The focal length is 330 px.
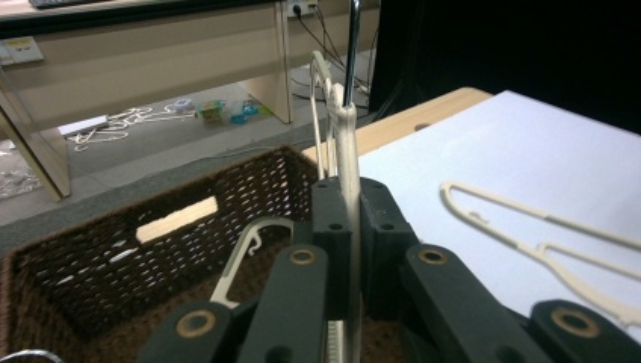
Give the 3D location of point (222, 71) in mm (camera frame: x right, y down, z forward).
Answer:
(-449, -506, 1506)

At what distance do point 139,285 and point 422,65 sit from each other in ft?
4.764

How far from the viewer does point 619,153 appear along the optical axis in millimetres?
538

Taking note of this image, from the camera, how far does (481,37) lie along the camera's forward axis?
119.1cm

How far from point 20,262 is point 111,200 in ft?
4.230

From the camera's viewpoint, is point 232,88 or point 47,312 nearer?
point 47,312

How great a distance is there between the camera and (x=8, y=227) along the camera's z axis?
4.067 feet

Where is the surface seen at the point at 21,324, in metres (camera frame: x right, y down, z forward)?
(-0.198, 0.095, 0.217)

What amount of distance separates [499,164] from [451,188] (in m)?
0.111

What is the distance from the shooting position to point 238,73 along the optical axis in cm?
154.9

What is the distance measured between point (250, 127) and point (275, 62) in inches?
15.11

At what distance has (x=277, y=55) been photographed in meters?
1.601

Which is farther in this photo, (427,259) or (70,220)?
(70,220)

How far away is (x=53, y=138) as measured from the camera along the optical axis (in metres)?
1.505

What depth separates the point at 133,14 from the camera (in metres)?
1.204

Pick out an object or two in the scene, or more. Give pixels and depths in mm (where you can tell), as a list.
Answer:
- metal hook (351, 46)
- cream bar (348, 188): 97 mm

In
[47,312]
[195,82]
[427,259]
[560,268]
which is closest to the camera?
[427,259]

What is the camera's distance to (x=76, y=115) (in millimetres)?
1288
